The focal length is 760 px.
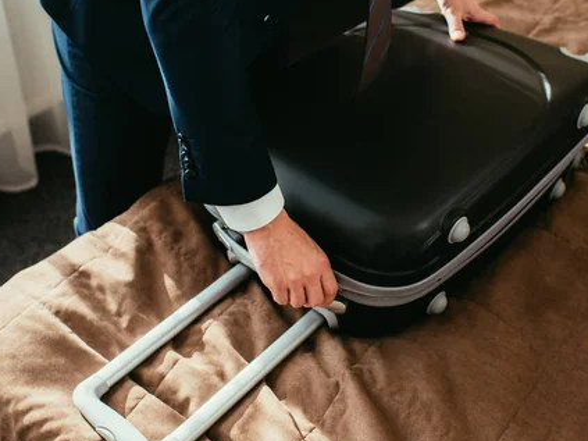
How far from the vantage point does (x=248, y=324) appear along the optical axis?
39.5 inches

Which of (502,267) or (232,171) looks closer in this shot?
(232,171)

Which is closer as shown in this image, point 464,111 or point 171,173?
point 464,111

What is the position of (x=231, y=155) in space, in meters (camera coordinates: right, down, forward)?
(-0.07, -0.07, 0.83)

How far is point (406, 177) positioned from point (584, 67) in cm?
39

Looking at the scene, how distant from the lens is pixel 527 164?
1025 mm

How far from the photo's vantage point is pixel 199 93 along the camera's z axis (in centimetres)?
80

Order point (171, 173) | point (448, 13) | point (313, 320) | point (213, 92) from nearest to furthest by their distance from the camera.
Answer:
point (213, 92), point (313, 320), point (448, 13), point (171, 173)

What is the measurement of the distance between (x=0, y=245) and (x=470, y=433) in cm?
130

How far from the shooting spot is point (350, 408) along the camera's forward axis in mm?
904

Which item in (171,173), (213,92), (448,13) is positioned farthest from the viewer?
(171,173)

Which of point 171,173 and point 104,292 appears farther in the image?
point 171,173

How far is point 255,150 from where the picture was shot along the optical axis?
0.85m

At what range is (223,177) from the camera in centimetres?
85

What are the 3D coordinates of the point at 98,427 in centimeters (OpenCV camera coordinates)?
(-22, 23, 85)

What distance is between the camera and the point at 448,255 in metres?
0.96

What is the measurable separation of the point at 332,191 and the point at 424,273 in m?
0.15

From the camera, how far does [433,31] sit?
121cm

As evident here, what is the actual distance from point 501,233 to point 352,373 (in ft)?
0.96

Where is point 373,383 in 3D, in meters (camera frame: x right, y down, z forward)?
(0.10, 0.20, 0.94)

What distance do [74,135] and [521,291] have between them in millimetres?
687

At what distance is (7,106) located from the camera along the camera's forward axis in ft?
5.83

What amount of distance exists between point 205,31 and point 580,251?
2.12ft
